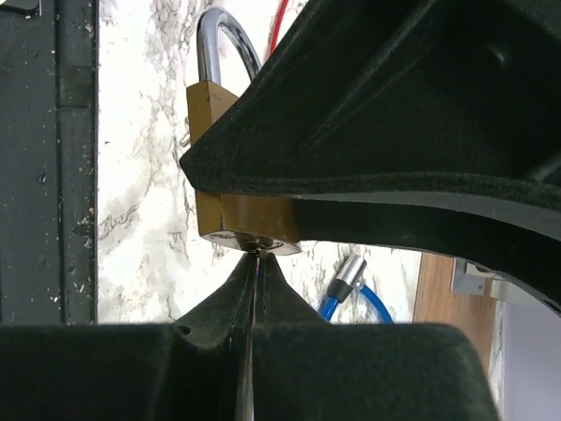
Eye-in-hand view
[request] Work out how far the spot at (501, 174) is from the camera's viewpoint. Use centimetres. No need to be exact. Return JSON.
[reply] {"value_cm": 7}
[request] Along the viewing direction, how far away is the spot at (554, 285) (centimetres)? No need to be exact. Return JSON.
[reply] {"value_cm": 12}
[request] What's the depth of the spot at (116, 9) in this frame (centimetres)? No need to be exact. Return JSON.
[reply] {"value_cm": 31}
[request] What distance is there between the spot at (373, 402) and the spot at (39, 91) (centimetres)? No need to be exact. Return JSON.
[reply] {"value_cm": 34}
[request] The spot at (39, 91): more than 64 centimeters from the lens or not? Return JSON.
[reply] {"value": false}
